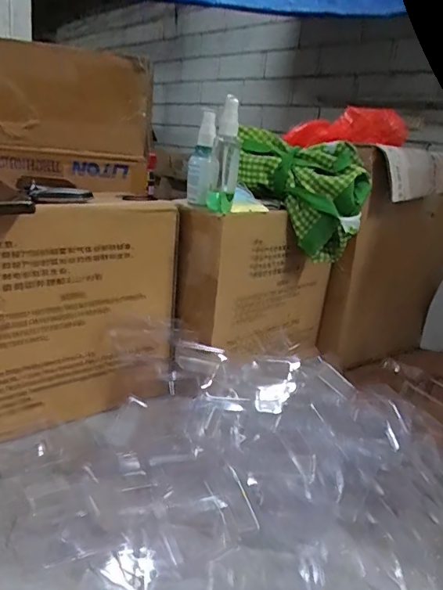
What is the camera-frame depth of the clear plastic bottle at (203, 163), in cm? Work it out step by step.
Edges: (208, 109), (199, 206)
Actual size across the view ≈ 12.6 cm
Size in the image = √((208 − 199)² + (206 − 109)²) = 97 px
Focal length ≈ 460 px
Depth = focal length × actual size / size in the image = 460 × 12.6 / 97 = 59.8 cm
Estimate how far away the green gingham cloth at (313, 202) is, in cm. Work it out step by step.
Edges: (320, 144), (320, 261)
Actual size across the view ≈ 17.1 cm
Size in the image = 261 − 144 = 117 px
Depth = focal length × actual size / size in the image = 460 × 17.1 / 117 = 67.2 cm
